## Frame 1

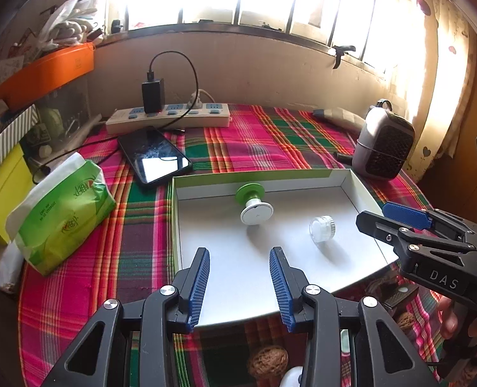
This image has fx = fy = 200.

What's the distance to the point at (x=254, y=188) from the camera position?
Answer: 204 millimeters
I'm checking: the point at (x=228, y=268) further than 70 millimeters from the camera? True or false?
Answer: True
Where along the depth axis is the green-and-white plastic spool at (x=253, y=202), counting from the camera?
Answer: 193 millimeters
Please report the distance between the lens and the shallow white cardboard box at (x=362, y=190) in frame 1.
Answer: 230 millimeters
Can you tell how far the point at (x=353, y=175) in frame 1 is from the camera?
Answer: 244 millimeters
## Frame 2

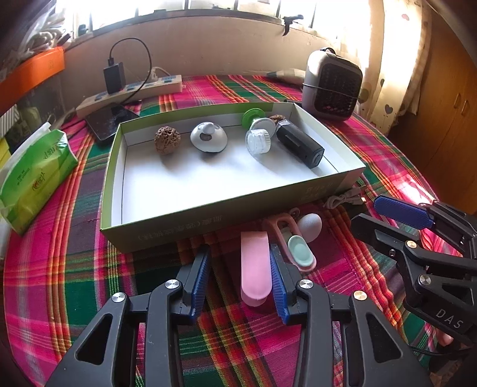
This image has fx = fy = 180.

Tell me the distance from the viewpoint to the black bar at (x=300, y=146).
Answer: 189 millimeters
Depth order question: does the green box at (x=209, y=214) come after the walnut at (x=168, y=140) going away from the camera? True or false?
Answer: False
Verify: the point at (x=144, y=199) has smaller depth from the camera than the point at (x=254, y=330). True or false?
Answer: False
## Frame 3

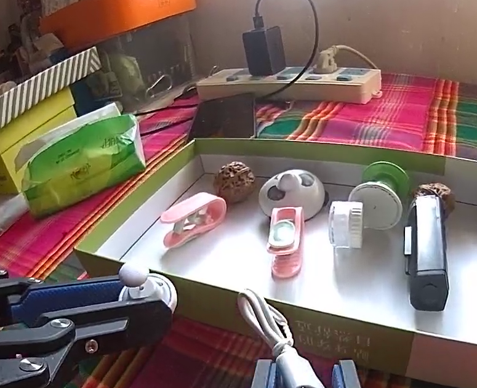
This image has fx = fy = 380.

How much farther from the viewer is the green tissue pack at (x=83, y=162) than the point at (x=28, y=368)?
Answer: 281 millimeters
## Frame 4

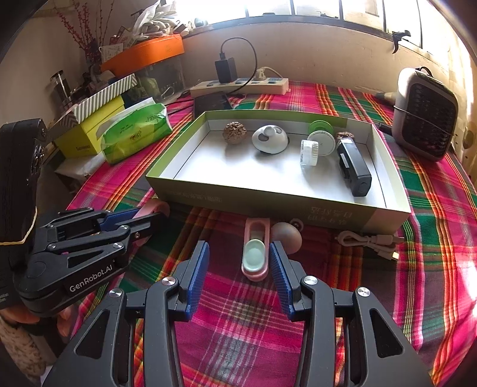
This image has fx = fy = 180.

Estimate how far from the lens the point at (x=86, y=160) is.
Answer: 330 millimeters
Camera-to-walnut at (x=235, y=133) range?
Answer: 218 millimeters
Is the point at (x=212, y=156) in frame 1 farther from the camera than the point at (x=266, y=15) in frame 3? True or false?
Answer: False
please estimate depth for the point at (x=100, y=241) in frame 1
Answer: 167 millimeters
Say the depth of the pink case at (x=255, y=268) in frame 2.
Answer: 105 millimeters
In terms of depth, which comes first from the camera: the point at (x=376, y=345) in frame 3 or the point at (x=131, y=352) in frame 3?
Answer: The point at (x=376, y=345) in frame 3
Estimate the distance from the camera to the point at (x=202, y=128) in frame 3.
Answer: 418 millimeters
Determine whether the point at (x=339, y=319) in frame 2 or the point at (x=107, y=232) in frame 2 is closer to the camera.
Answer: The point at (x=339, y=319) in frame 2
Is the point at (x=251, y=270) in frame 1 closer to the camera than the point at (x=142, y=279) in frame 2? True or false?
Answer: False
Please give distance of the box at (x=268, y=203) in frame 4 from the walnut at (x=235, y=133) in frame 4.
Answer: 120 millimeters
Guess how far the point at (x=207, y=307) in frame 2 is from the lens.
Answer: 105 millimeters
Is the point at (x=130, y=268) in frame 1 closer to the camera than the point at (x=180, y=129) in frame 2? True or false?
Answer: True
